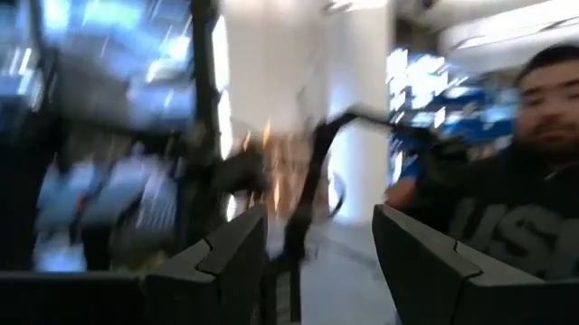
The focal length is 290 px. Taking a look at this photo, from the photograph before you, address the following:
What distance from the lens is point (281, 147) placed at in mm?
3552

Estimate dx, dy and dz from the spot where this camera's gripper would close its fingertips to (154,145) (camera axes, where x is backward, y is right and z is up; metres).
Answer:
(-0.301, -0.204, 0.047)

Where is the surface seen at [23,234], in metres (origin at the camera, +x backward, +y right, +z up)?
(-0.516, -0.479, -0.123)

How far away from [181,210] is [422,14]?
15.756 feet

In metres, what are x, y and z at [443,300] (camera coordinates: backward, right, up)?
(-0.064, 0.034, -0.030)

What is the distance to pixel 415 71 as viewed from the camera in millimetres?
4126

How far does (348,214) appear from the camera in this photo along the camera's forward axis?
3487 mm

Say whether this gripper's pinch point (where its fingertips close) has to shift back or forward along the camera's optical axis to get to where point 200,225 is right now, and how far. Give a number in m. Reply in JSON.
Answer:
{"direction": "forward", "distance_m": 0.276}

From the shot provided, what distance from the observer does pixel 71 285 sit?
35 millimetres

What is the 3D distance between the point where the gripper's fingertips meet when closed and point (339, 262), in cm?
268.0

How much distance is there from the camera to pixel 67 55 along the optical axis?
0.804 meters

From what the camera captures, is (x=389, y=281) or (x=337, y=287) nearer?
(x=389, y=281)

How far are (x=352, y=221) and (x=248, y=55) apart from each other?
89.16 inches

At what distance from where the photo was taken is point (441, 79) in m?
4.196

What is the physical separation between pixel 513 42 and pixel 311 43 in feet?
10.059

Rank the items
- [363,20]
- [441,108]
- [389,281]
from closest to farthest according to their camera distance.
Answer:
[389,281] < [363,20] < [441,108]

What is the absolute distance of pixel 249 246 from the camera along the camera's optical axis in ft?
0.259

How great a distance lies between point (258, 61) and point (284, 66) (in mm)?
307

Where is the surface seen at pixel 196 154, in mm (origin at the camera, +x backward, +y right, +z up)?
(-406, -132, 15)

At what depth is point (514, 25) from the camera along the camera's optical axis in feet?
13.511

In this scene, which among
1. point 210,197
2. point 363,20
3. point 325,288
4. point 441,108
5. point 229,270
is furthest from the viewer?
point 441,108

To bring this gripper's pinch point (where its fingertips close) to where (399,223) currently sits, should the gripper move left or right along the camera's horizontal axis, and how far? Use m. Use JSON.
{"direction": "right", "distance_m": 0.022}

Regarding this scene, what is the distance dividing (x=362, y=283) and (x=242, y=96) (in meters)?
2.301

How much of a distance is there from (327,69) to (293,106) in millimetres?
587

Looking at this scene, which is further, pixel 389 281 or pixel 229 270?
pixel 389 281

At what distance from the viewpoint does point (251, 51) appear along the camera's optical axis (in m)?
3.274

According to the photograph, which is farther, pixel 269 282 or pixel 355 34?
pixel 355 34
